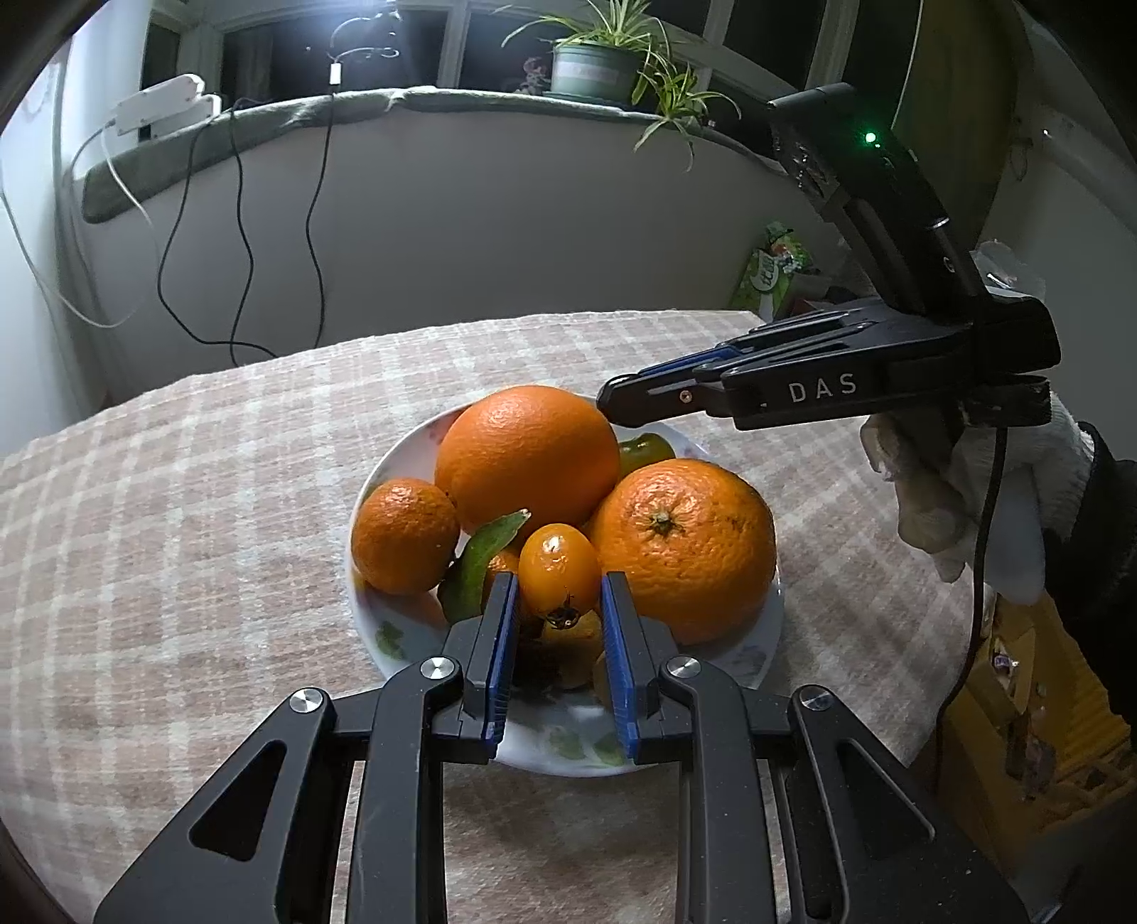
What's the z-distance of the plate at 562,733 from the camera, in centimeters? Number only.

12.1

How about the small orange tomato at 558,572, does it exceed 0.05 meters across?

no

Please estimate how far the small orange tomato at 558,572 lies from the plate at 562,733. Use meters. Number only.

0.056

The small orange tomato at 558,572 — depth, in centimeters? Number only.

11.4

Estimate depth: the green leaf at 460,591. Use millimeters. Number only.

133

